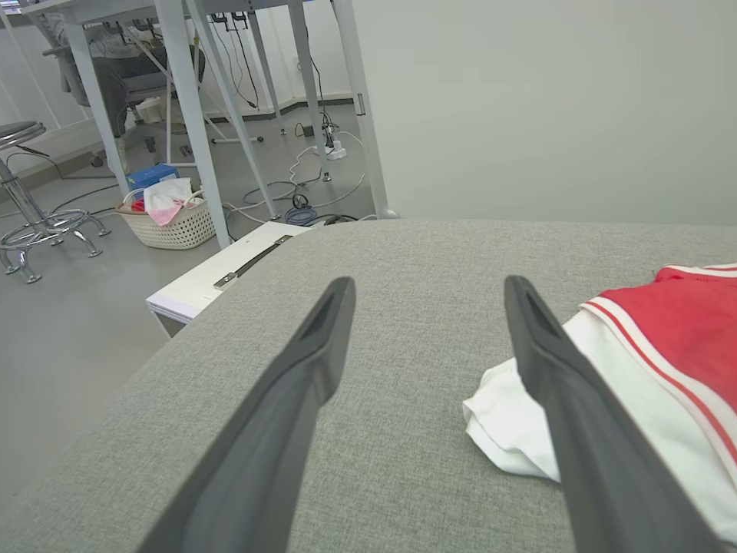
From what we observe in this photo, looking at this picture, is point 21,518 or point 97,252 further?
point 97,252

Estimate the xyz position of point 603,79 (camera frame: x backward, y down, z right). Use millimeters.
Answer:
(-457, -267, 316)

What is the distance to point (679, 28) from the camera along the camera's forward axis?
1.287ft

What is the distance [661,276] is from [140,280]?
4.392 ft

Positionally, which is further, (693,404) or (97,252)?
(97,252)

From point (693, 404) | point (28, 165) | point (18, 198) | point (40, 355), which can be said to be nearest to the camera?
point (693, 404)

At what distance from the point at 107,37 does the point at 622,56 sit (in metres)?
2.482

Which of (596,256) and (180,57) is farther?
(180,57)

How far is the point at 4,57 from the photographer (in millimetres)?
2182

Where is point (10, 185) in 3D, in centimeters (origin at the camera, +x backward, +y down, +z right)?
(-130.6, -30.0, -117.6)

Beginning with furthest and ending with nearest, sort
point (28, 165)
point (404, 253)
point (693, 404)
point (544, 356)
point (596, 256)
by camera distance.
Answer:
point (28, 165), point (404, 253), point (596, 256), point (693, 404), point (544, 356)

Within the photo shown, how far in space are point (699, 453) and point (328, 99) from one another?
3.015m

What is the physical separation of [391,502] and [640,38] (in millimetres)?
576

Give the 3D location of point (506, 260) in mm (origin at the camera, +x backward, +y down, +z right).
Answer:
(-314, -14, 120)

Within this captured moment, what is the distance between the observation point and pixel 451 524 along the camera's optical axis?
16.7cm

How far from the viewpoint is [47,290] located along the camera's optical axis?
4.302ft

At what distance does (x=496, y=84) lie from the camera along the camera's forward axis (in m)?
0.517

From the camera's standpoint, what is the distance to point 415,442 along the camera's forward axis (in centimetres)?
20.1

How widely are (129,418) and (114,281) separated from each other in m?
1.182

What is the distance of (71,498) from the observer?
0.766ft

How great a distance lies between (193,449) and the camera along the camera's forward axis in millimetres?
236

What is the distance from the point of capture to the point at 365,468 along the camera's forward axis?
0.646 feet

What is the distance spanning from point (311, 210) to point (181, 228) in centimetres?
42.0
